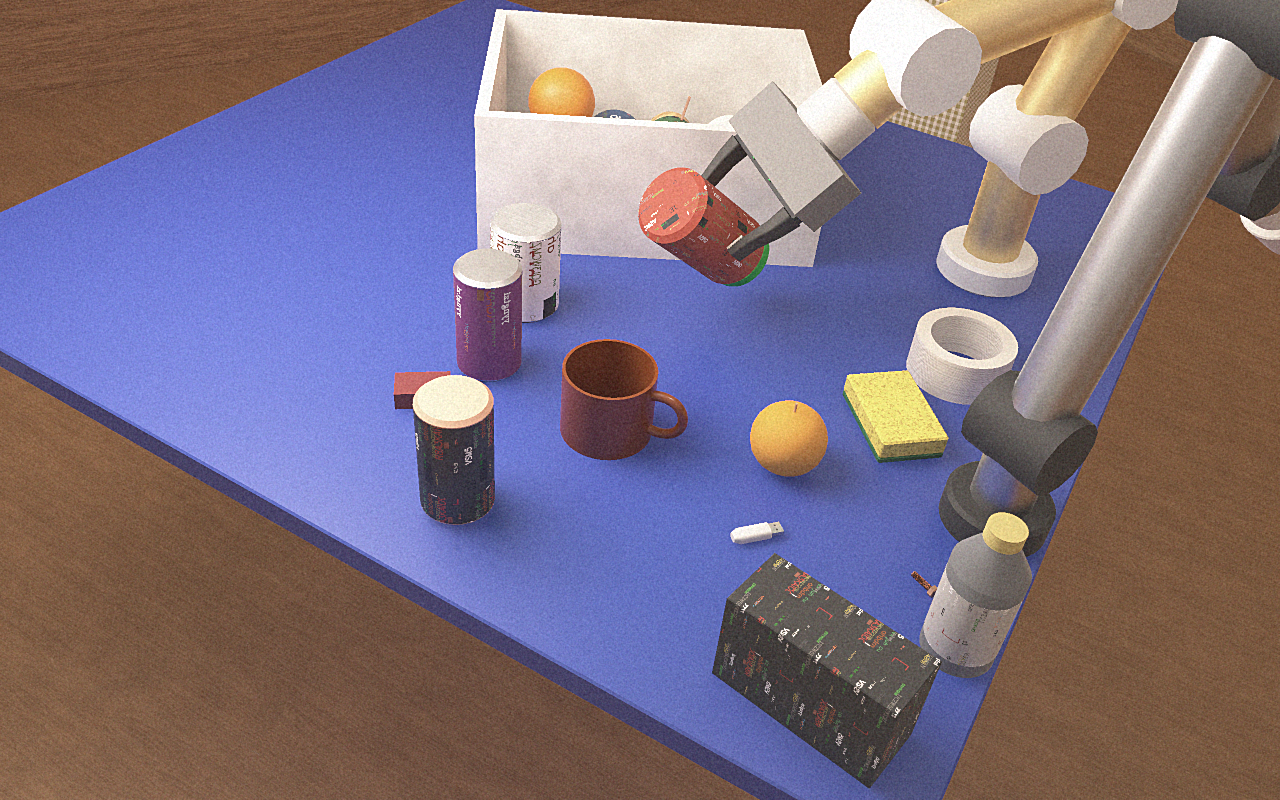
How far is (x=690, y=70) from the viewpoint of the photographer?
1.454 meters

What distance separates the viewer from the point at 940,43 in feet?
3.273

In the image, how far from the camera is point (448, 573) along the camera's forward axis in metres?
0.920

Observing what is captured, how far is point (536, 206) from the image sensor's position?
116.5 centimetres

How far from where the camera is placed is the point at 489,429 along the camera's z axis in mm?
912

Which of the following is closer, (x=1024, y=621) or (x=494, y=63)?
(x=494, y=63)

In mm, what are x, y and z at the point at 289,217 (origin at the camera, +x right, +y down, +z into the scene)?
(-420, -218, 1314)

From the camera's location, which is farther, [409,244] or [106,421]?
[409,244]

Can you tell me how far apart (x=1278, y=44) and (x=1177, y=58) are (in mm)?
3550

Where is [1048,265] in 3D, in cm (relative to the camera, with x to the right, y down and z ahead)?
(50.7, -16.7, 136.2)

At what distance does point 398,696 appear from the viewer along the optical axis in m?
1.695

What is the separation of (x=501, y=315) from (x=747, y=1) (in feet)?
10.859

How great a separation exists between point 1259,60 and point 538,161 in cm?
71.8

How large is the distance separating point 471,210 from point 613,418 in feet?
1.545

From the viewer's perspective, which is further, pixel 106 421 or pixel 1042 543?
pixel 106 421

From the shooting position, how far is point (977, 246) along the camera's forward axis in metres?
1.290

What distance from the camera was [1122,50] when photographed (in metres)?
3.936
